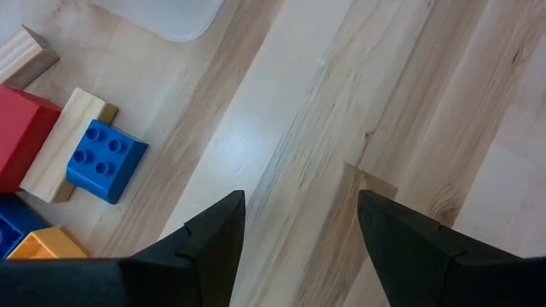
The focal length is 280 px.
the red block at (29, 114) alignment move from the gripper axis: left by 16 cm, up by 2 cm
end effector line-up move for the yellow block at (46, 244): left by 15 cm, down by 5 cm
fingertip distance (the blue studded block at (103, 163)): 14 cm
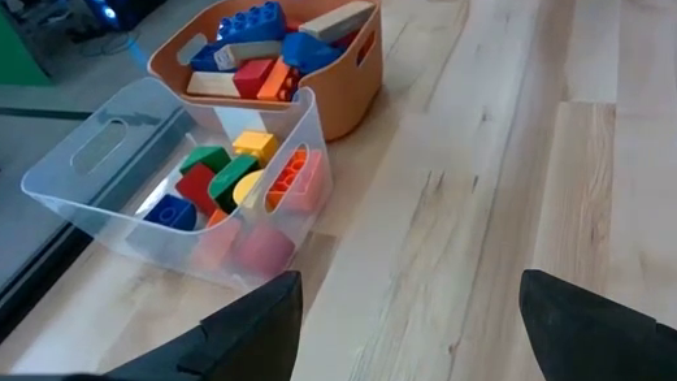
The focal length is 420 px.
the red block at (254, 72) alignment move from the gripper axis: left by 11 cm, up by 5 cm
end effector line-up move for the orange tub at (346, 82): left by 3 cm, up by 4 cm
fingertip distance (the blue block at (173, 213)): 27 cm
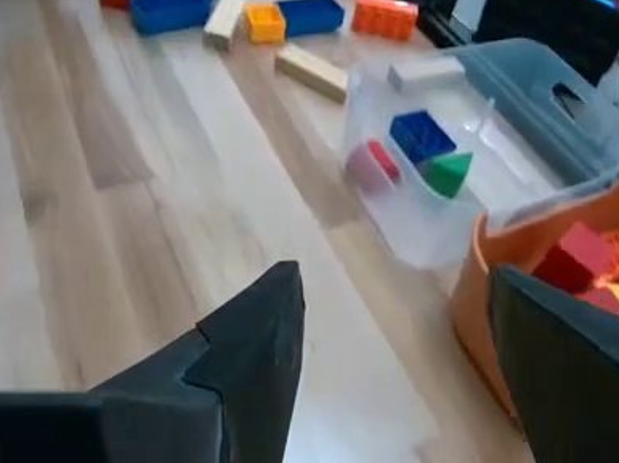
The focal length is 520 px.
fingertip distance (the red block at (579, 257)): 24 cm
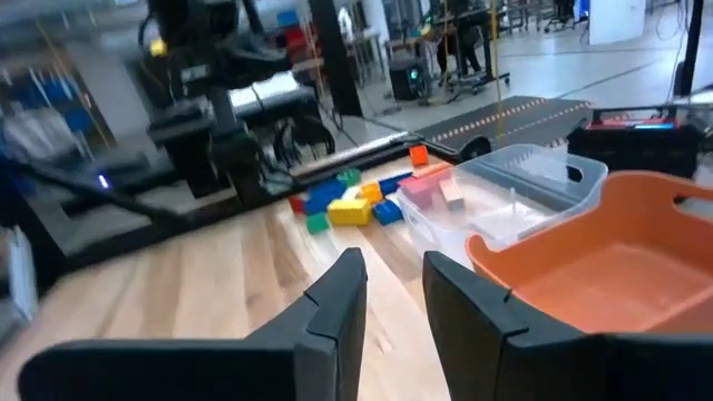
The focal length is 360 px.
fingertip distance (the blue block at (387, 212)): 42 cm
